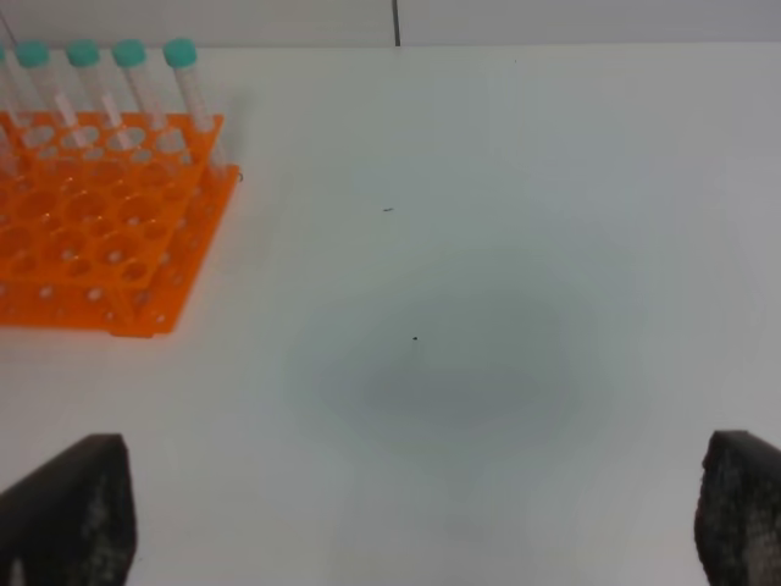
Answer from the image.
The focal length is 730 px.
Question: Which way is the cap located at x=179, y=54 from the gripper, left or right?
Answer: Left, as far as I can tell.

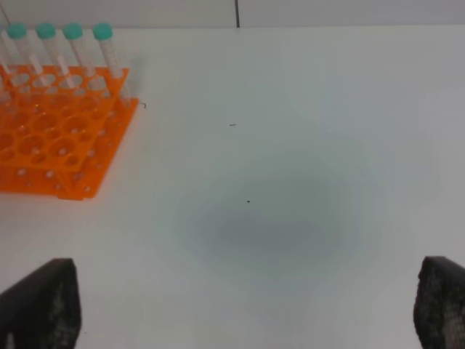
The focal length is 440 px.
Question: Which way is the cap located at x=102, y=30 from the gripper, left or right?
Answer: Left, as far as I can tell.

